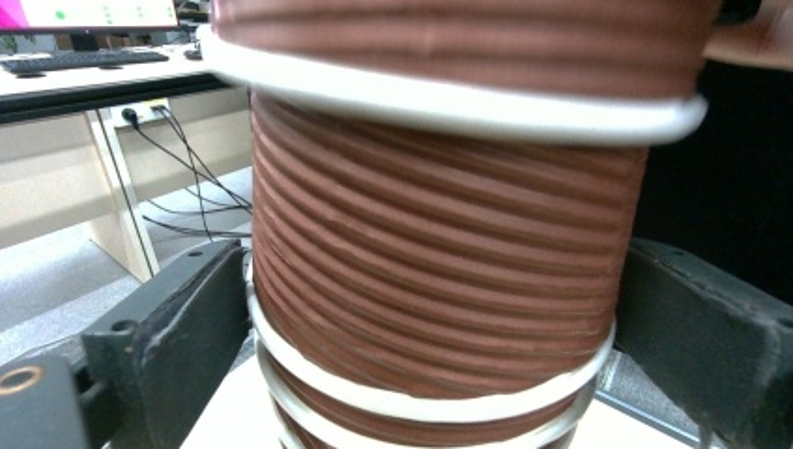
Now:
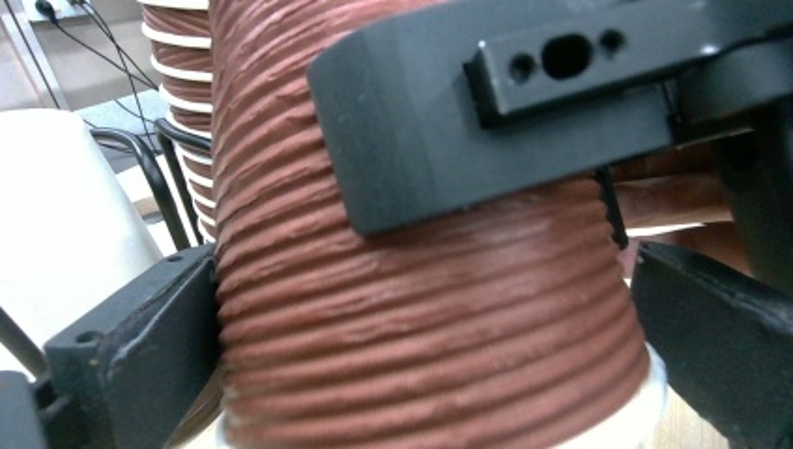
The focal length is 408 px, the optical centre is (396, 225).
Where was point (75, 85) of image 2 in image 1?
[146, 178]
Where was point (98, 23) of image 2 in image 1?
[172, 124]
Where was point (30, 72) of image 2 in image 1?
[108, 170]
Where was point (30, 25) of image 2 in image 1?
[114, 129]
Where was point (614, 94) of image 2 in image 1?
out of view
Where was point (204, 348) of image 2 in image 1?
on the gripper
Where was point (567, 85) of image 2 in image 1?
out of view
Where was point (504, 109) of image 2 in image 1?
out of view
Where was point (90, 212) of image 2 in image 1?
out of view
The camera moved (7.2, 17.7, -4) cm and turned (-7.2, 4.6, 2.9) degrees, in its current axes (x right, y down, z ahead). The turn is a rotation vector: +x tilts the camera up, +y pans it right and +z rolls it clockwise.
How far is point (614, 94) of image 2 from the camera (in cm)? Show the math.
In image 1: out of view, so can't triangulate
Depth by eye ≈ 4.0 cm
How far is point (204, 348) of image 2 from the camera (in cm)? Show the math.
In image 1: it moves with the camera, so can't triangulate
Depth by eye ≈ 8.4 cm
